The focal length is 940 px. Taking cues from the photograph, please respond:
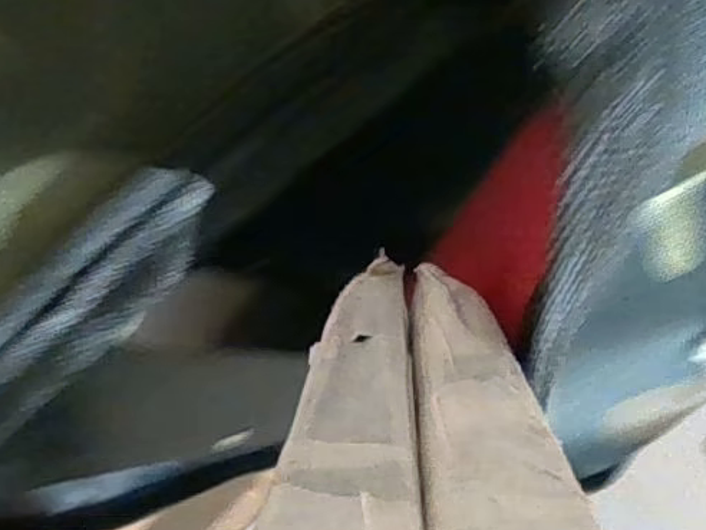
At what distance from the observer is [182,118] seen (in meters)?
0.145

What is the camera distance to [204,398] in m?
0.262

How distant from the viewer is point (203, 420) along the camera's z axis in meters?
0.280

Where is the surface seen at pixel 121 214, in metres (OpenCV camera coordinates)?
(-0.038, -0.008, 0.150)

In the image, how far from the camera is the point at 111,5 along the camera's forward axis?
0.499 feet

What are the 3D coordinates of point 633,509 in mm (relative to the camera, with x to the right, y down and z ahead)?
(251, 220, 835)

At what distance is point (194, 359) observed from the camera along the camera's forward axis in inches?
9.23

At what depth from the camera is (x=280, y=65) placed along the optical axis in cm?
13.9

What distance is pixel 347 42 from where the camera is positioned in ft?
0.456

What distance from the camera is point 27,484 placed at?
0.248 m

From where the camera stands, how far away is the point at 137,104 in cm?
15.0
